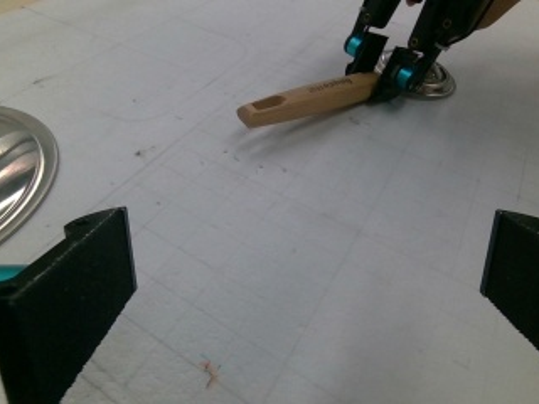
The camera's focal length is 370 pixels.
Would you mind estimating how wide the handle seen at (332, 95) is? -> Approx. 1.8 centimetres.
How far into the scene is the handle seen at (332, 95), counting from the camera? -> Approx. 25.0 centimetres.
